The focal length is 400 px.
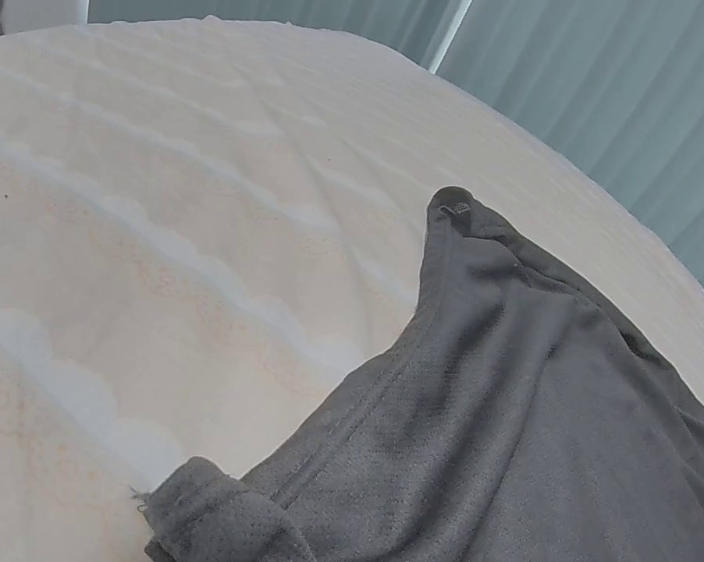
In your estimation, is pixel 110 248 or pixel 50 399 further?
pixel 110 248

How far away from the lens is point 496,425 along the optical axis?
0.155 m

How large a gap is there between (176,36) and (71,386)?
53.2 cm

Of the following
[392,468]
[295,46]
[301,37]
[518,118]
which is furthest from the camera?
[518,118]

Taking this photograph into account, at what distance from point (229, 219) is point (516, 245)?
0.190 m

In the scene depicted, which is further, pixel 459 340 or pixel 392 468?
pixel 459 340

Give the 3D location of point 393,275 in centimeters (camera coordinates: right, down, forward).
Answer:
(2.2, -0.3, 21.9)

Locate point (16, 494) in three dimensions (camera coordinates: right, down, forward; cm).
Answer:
(-8.0, 4.9, 6.5)

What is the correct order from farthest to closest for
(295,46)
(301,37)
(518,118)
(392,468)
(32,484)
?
1. (518,118)
2. (301,37)
3. (295,46)
4. (392,468)
5. (32,484)

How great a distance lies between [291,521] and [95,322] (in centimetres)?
9.0

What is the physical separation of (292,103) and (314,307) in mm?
278

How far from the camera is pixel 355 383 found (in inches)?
5.70

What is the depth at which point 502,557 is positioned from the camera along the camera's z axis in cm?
11.5

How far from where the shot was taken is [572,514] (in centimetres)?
14.4

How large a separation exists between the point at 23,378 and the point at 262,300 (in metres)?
0.093

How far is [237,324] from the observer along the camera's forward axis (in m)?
0.144

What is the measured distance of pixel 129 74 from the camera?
1.013 ft

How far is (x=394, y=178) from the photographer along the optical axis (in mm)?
333

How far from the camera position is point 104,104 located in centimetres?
24.8

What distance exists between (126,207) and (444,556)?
187mm

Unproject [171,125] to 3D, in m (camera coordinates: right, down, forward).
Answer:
(-0.113, -0.109, 0.253)

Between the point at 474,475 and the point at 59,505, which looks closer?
the point at 59,505

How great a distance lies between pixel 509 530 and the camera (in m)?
0.125
